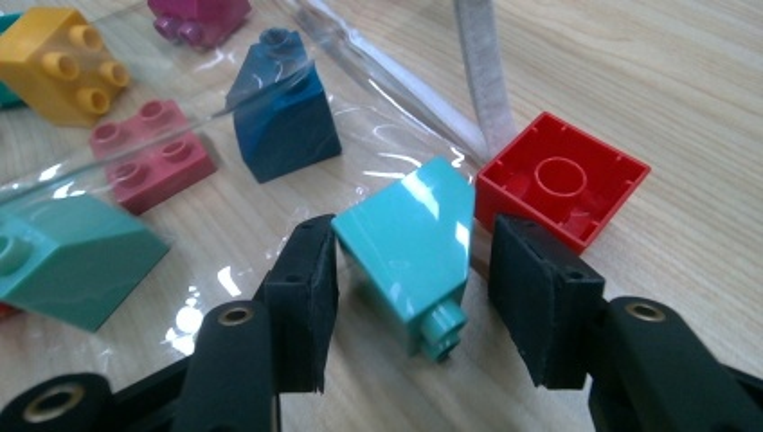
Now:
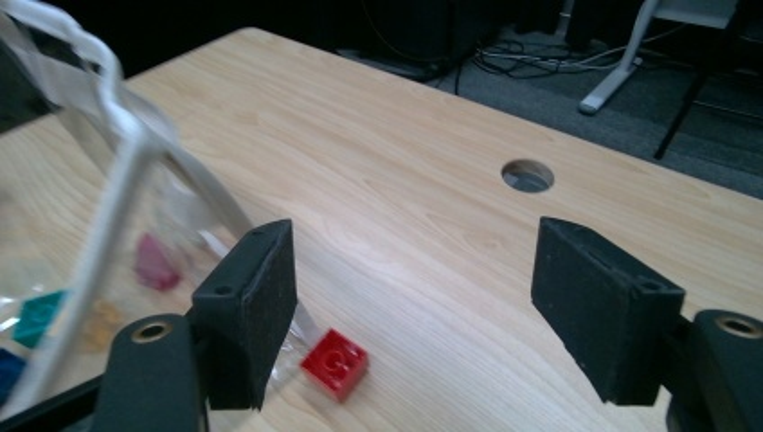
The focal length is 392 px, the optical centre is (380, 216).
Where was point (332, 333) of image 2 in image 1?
[550, 123]
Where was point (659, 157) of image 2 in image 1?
out of view
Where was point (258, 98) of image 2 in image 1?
out of view
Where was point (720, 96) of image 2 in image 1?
out of view
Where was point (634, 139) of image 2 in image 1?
out of view
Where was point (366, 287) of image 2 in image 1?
[583, 75]
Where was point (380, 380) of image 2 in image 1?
[643, 242]
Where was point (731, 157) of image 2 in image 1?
out of view
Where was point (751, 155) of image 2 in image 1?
out of view
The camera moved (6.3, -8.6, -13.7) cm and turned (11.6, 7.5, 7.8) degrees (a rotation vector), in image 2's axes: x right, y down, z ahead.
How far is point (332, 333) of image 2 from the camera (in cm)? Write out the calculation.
Match in image 1: (550, 123)
Lens distortion: small
With the camera's turn undone = (550, 123) rotated by (-11.6, -7.5, -7.8) degrees = (480, 189)
Parallax in x = 480 − 332 = 148 px
Pixels from centre = 480 − 380 = 100 px
Depth = (focal length × move right − pixels from centre × move ahead) / parallax = (392 × 6.3 − 100 × (-13.7)) / 148 = (2469.6 − (-1370)) / 148 = 3839.6 / 148 = 25.9 cm
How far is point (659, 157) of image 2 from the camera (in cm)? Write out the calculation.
Match in image 1: out of view, so can't triangulate
Depth by eye ≈ 131.9 cm
